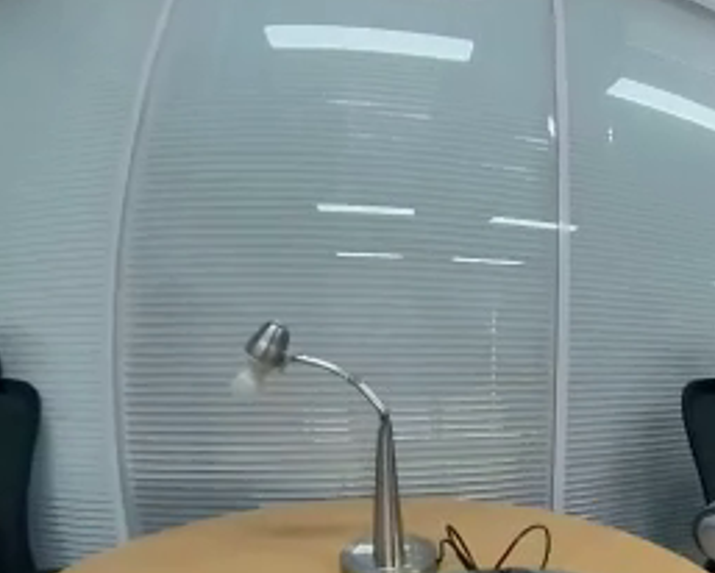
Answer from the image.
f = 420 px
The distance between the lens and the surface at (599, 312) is 94.6 centimeters.
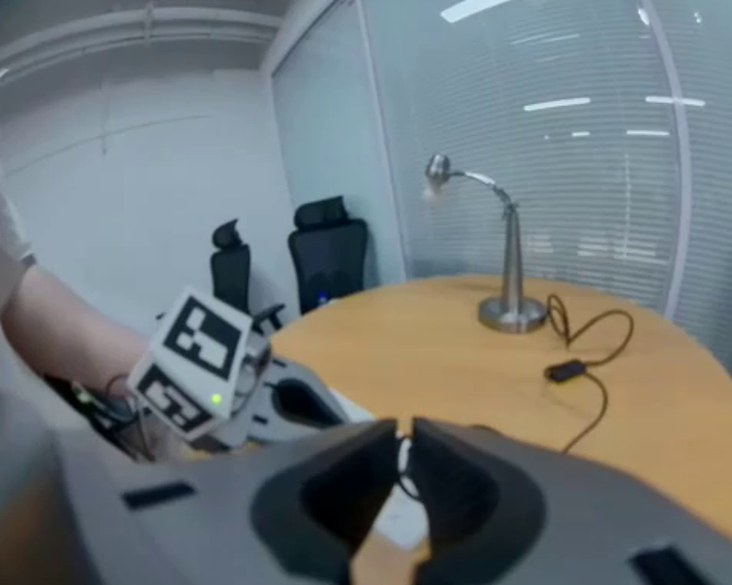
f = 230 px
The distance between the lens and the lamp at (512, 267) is 40.0 centimeters.
